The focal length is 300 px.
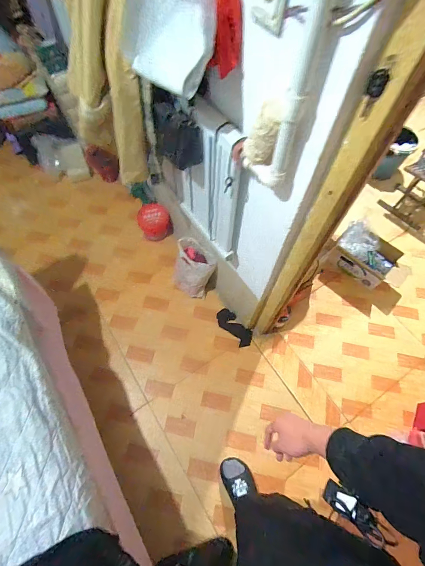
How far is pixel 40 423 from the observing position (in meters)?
0.866

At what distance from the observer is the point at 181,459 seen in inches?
56.10

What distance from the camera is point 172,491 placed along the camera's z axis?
1.373m

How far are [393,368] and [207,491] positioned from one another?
1.184 m

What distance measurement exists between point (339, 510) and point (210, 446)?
1.113 meters

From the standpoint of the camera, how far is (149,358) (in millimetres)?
1613

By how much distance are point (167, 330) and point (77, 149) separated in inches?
51.98

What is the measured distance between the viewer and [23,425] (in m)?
0.851

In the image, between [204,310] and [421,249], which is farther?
[421,249]

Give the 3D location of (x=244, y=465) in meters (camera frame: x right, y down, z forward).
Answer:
(0.151, 0.854, 1.387)

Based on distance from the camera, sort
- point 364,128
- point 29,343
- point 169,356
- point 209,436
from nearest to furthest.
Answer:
point 364,128 → point 29,343 → point 209,436 → point 169,356

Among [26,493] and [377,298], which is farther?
[377,298]

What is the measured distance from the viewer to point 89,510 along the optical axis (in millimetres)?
808

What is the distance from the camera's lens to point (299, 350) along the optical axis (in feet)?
5.541

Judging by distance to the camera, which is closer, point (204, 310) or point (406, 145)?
point (204, 310)

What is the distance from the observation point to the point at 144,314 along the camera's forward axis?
169.0 centimetres

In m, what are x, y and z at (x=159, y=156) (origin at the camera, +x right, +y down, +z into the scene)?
(-0.184, -0.436, 1.027)

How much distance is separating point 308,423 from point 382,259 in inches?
59.42

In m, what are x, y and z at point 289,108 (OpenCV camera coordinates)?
(0.144, -0.328, 0.559)

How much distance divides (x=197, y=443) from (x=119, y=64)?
151.7 cm

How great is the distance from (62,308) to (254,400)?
3.932ft

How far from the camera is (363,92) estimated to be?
508 mm

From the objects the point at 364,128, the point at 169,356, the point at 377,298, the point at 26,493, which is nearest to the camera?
the point at 364,128
